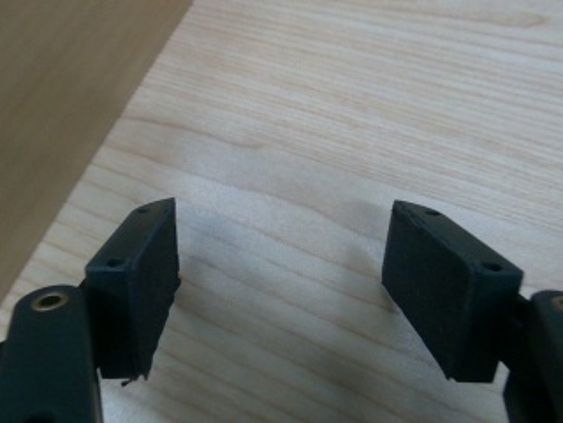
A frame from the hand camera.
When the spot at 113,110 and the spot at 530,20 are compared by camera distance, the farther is the spot at 530,20.
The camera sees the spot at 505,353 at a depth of 70 mm.
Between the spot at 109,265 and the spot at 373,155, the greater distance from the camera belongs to the spot at 373,155.
